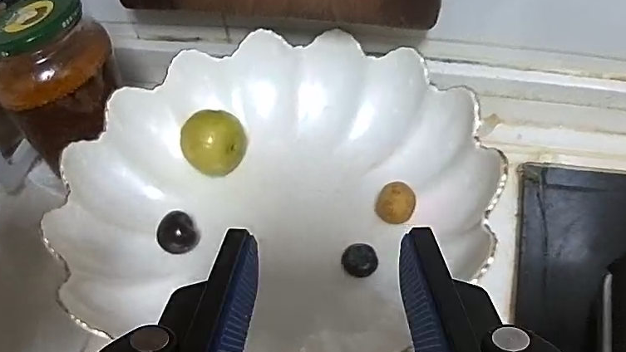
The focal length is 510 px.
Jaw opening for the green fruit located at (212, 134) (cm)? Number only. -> 4.8
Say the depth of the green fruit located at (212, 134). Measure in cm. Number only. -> 35.2
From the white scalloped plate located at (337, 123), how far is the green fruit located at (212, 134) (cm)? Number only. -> 9.8
